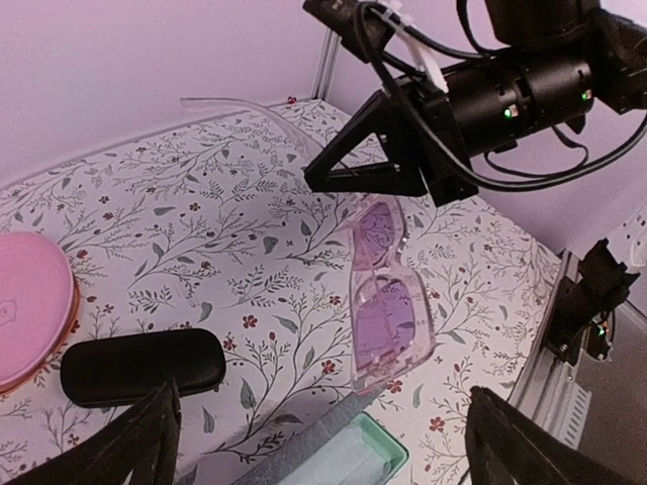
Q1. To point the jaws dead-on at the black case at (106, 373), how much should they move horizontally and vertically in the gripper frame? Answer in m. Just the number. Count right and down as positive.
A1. -0.186, 0.124

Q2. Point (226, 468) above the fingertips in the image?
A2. no

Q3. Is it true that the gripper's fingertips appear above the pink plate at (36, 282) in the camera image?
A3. no

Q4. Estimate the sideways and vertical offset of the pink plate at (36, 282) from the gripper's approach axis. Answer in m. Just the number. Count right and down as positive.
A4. -0.319, 0.085

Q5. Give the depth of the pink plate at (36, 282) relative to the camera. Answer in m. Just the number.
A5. 0.294

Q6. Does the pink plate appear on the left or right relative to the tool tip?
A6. left

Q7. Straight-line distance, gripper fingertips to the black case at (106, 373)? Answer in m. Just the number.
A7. 0.248

